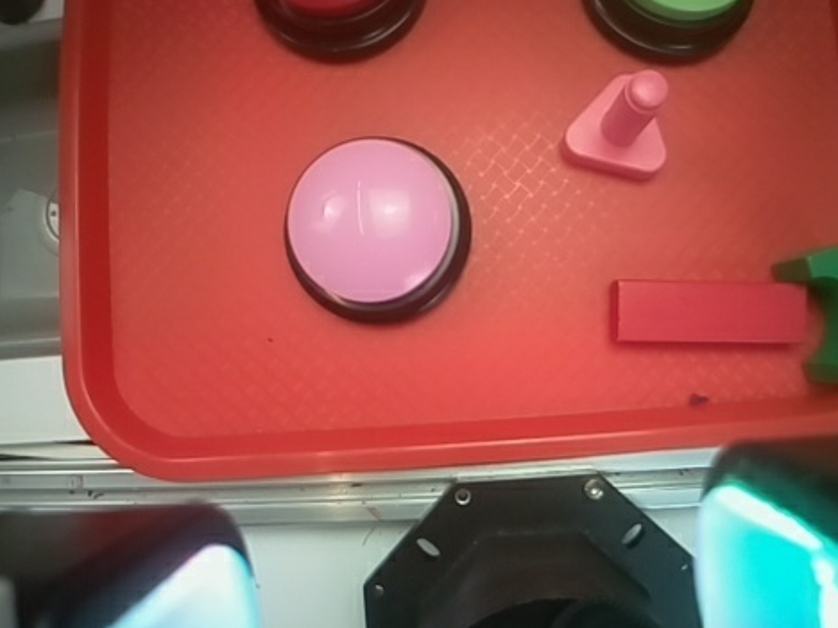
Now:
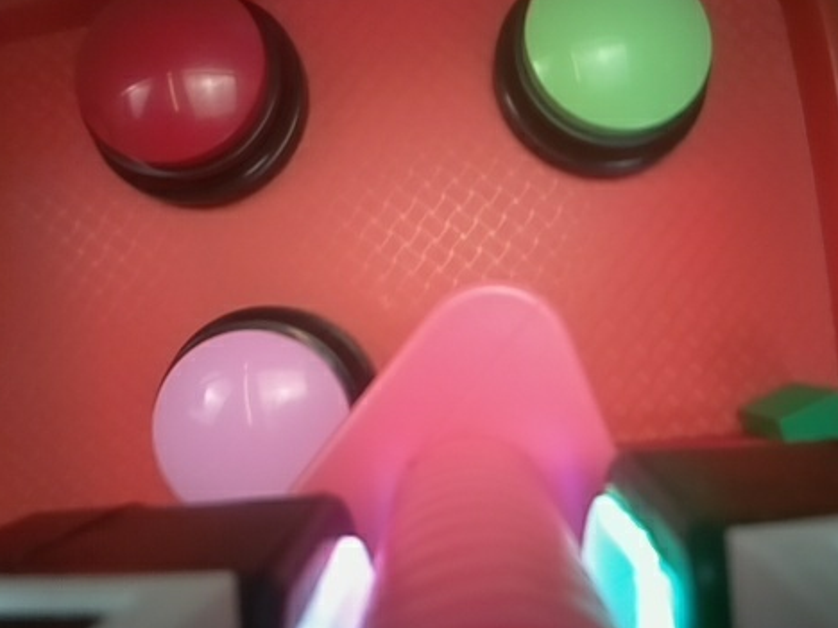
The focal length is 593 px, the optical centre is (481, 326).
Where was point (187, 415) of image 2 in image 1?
[319, 205]
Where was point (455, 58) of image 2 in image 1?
out of view
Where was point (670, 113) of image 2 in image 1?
[727, 1]
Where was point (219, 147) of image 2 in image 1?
[362, 4]
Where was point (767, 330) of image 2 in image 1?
[798, 202]
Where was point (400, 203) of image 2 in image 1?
[497, 70]
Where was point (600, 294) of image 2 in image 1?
[658, 157]
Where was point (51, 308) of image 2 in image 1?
[201, 135]
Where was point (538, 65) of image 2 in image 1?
out of view
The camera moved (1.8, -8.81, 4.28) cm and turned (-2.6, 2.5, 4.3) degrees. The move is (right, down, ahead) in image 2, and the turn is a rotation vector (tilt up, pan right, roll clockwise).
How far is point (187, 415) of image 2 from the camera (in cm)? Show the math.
Same point in image 1: (319, 205)
Lens distortion: small
Corrected for the turn = (319, 205) rotated by (2.6, -2.5, -4.3) degrees = (279, 189)
Parallax in y = 189 − 415 = -226 px
Pixels from centre = 189 − 326 = -137 px
Depth = (focal length × move down − pixels from centre × move ahead) / parallax = (593 × (-8.81) − (-137) × 4.28) / (-226) = (-5224.33 − (-586.36)) / (-226) = -4637.97 / (-226) = 20.5 cm
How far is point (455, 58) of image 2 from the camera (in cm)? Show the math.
Same point in image 1: out of view, so can't triangulate
Estimated depth ≈ 24.0 cm
